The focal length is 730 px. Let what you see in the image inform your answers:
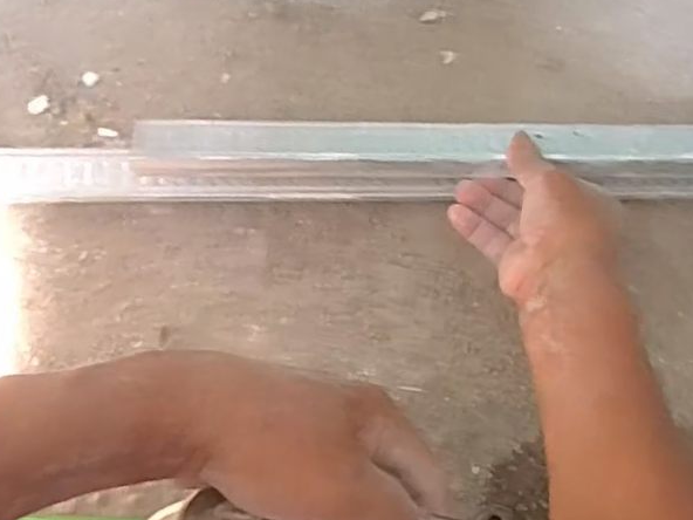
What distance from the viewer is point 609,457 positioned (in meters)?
0.334

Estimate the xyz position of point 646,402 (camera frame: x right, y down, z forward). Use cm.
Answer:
(14.8, 7.0, 34.4)

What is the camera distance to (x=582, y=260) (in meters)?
0.387

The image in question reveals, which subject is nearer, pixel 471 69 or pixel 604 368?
pixel 604 368

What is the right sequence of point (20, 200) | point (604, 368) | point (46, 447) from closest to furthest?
point (46, 447) → point (604, 368) → point (20, 200)

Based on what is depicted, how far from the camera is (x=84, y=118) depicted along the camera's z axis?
1.735 ft

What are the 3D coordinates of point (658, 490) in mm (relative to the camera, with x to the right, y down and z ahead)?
(141, 103, 314)

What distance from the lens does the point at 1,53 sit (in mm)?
527

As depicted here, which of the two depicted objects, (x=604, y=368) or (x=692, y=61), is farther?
(x=692, y=61)

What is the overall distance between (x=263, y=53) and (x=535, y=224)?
0.789 ft

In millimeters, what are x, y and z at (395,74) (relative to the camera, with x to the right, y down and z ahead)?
(38, -136, 534)

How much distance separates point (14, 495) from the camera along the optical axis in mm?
260

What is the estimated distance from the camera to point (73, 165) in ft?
1.670

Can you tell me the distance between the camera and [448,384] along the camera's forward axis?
0.527 metres

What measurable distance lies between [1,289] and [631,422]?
413mm

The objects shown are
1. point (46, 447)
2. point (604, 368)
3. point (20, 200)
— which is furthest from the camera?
point (20, 200)

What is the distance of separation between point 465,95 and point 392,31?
0.231ft

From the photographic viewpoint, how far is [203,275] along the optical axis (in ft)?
1.729

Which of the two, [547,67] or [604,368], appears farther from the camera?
[547,67]

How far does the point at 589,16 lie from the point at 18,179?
16.76 inches

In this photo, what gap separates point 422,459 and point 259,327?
0.238 metres

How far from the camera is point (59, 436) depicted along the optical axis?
10.21 inches

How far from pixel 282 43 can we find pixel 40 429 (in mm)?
354
